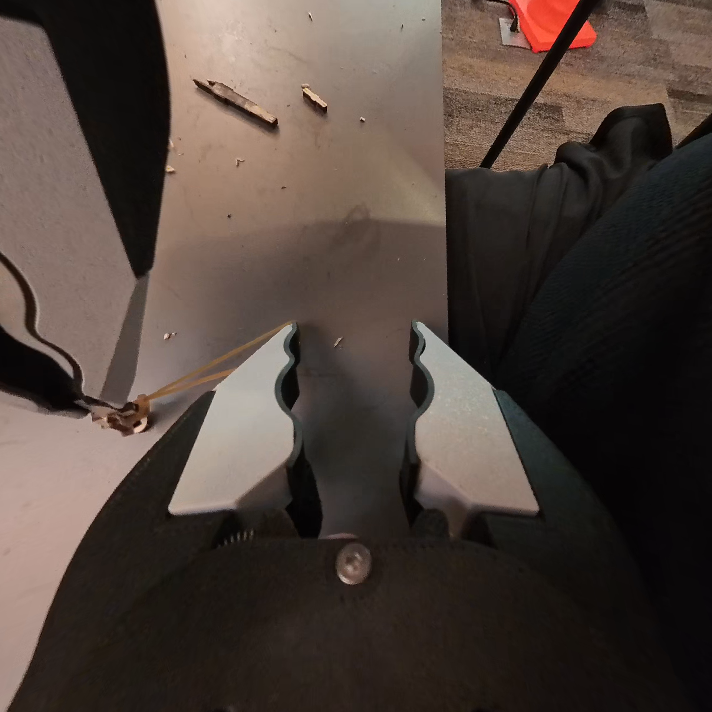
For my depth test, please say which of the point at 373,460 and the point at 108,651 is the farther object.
The more distant is the point at 373,460.
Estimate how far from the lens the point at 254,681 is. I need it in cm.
Approximately 3.8cm.
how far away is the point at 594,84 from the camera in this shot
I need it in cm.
Estimated at 123.6cm.
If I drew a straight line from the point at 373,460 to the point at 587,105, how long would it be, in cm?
Somewhere around 175.4cm.
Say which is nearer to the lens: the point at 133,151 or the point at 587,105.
Going with the point at 133,151.
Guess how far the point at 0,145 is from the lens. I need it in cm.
4.6cm, roughly.
